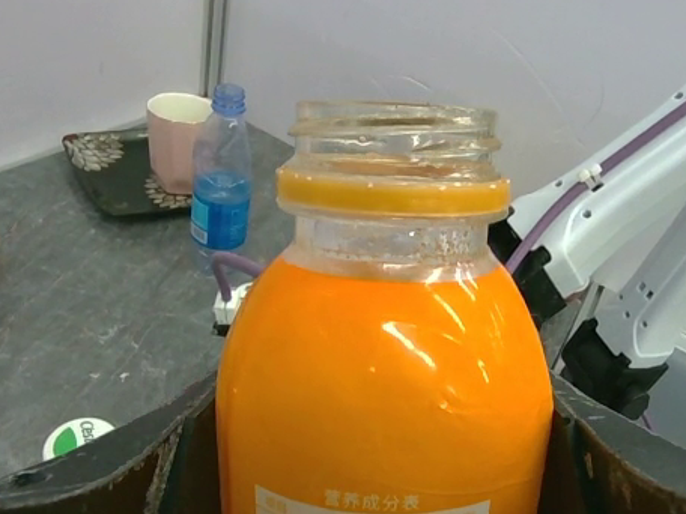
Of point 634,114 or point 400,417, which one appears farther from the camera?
point 634,114

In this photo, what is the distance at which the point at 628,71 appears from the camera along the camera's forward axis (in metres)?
0.722

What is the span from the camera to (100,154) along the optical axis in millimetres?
825

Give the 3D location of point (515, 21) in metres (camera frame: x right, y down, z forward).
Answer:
(0.225, -0.307, 0.769)

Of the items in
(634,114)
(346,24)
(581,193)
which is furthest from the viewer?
(346,24)

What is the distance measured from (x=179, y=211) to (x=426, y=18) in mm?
428

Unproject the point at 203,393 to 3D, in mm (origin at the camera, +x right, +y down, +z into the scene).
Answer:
(-26, 26, 114)

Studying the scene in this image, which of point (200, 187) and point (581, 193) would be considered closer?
point (581, 193)

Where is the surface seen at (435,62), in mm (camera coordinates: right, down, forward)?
(133, -277, 848)

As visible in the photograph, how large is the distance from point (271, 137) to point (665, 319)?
698 millimetres

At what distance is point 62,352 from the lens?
58.0 cm

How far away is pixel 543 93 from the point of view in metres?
0.788

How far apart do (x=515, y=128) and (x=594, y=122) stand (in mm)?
109

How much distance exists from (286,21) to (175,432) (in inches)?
37.00

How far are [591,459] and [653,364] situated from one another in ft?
1.627

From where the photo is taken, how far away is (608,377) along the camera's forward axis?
1.707ft

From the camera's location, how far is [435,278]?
0.308 ft

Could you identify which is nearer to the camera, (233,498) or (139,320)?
(233,498)

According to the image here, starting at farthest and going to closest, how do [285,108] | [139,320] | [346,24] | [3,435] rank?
1. [285,108]
2. [346,24]
3. [139,320]
4. [3,435]

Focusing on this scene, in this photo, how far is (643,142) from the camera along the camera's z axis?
37.5 centimetres

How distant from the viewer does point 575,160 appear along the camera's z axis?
0.802 meters

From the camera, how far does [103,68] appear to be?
2.897 ft

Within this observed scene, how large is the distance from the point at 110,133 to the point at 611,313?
2.300 ft
